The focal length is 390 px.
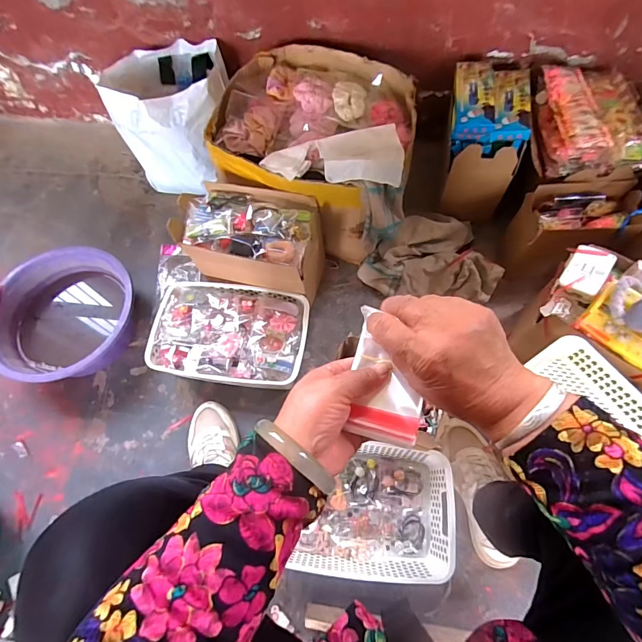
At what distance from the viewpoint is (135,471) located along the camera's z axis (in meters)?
0.752

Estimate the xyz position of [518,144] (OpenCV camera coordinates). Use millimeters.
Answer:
(383, -342, 758)

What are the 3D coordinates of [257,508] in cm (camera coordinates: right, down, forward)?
(-4.1, 12.1, 25.2)

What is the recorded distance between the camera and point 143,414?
79.8cm

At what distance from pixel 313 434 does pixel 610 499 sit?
7.42 inches

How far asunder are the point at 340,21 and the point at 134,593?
983mm

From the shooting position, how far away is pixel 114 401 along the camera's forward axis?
0.818 metres

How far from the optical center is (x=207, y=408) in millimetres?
761

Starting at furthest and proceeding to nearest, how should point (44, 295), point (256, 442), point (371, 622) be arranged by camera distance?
point (44, 295), point (371, 622), point (256, 442)

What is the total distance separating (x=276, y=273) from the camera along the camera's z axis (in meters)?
0.738

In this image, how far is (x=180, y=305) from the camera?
2.556 ft

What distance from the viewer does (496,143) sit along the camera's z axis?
30.19 inches

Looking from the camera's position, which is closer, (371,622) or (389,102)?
(371,622)

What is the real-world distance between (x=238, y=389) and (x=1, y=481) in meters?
0.477

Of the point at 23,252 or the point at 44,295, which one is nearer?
the point at 44,295

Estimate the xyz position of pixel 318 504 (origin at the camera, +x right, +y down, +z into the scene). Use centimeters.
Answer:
(-0.2, 13.4, 28.6)

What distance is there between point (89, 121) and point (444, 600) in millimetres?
1411

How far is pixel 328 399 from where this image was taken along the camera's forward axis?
0.284 meters

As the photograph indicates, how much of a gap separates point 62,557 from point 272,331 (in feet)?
1.616

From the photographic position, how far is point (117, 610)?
0.239 meters

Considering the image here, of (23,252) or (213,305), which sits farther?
(23,252)

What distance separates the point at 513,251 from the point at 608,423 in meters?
0.651

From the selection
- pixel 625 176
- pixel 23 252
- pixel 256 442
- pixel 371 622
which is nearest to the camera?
pixel 256 442
